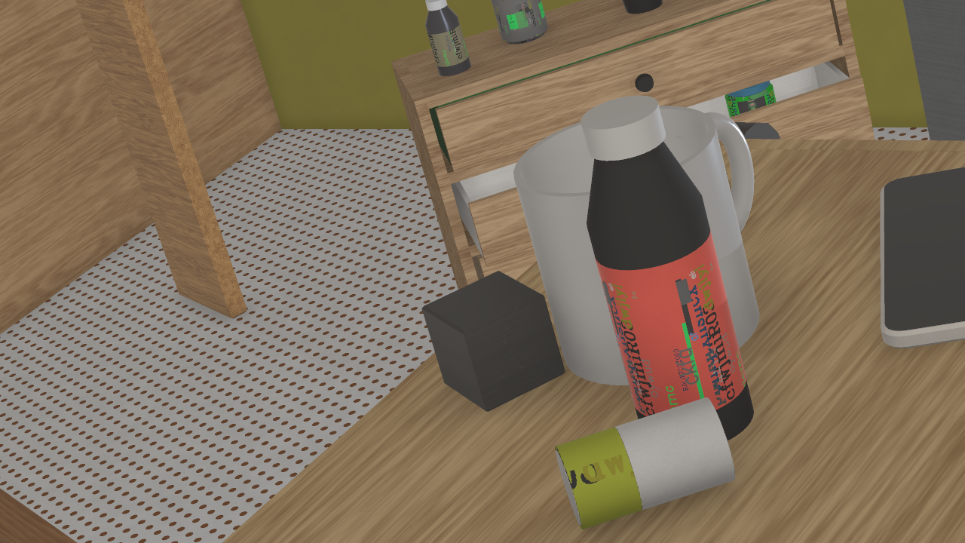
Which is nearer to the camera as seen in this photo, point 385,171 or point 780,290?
point 780,290

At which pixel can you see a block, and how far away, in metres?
(494,340), 0.957 metres

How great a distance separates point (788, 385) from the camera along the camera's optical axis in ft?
3.014

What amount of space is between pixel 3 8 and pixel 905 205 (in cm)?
376.5

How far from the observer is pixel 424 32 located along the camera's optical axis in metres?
4.890

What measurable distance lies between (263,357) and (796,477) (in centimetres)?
335.1

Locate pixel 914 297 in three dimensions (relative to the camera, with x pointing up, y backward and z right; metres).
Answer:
(-0.011, -0.941, 0.179)

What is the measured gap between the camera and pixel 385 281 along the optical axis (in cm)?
432.9

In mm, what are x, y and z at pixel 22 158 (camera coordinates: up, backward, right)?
(229, -4625, -936)

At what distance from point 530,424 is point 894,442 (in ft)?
0.529

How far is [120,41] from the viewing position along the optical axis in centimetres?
418.6

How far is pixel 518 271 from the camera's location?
11.200 feet

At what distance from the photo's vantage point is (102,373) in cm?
428.7

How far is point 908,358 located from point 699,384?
0.094 meters

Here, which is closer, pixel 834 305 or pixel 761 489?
pixel 761 489

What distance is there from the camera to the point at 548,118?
131.28 inches

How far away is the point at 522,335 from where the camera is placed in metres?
0.963

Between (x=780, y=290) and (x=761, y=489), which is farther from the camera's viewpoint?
(x=780, y=290)
